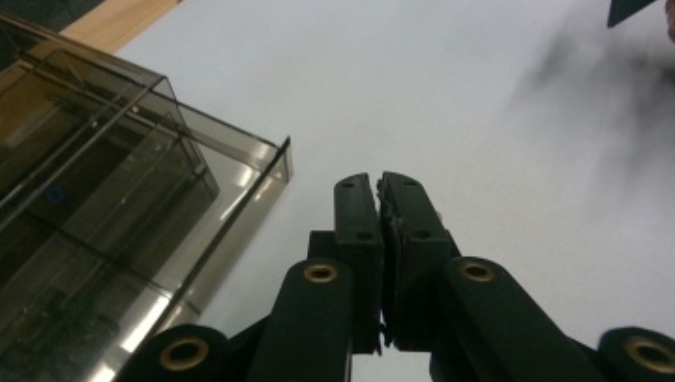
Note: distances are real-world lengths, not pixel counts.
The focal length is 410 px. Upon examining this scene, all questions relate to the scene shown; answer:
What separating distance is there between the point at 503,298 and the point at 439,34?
0.348 metres

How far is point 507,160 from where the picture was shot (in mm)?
294

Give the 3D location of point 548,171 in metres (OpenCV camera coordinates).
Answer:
(0.150, -0.014, 0.289)

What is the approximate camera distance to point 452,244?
0.083m

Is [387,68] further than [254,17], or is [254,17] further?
[254,17]

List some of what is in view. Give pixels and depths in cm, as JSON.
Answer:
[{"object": "box", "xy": [79, 203], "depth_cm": 17.5}]

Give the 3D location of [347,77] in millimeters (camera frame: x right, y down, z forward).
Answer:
(8, -94, 339)

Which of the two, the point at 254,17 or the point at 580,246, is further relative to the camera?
the point at 254,17

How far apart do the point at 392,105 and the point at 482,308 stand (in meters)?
0.273

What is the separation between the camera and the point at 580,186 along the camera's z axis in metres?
0.282

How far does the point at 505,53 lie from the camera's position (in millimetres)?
354

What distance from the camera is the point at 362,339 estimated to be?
8.0 centimetres

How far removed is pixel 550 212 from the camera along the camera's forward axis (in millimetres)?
271

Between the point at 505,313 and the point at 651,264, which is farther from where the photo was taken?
the point at 651,264

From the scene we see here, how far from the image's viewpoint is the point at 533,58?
350 mm

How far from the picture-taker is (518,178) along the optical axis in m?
0.286

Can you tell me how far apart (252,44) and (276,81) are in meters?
0.054

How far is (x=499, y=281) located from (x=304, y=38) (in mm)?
337
